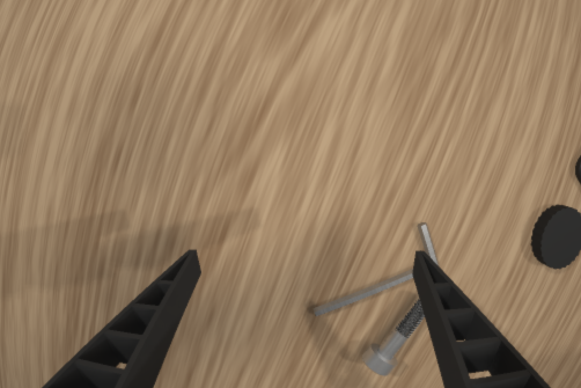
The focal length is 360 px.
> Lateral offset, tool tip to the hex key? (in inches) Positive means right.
1.8
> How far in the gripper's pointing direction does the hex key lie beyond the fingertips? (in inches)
2.4
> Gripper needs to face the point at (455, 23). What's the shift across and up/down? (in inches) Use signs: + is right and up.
[3.6, 3.9]
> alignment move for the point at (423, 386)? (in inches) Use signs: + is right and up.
[3.2, -6.0]
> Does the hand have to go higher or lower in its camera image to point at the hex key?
down
